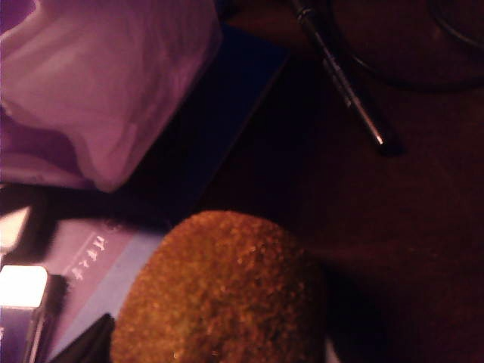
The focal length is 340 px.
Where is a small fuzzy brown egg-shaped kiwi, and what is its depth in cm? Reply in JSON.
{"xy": [220, 290], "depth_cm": 7.8}
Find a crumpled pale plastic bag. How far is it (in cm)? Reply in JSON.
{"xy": [99, 84], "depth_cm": 10.1}
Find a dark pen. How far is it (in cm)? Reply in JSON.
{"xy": [340, 76], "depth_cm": 16.3}
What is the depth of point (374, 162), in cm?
14.8
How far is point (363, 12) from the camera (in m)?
0.187
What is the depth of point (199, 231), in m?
0.089
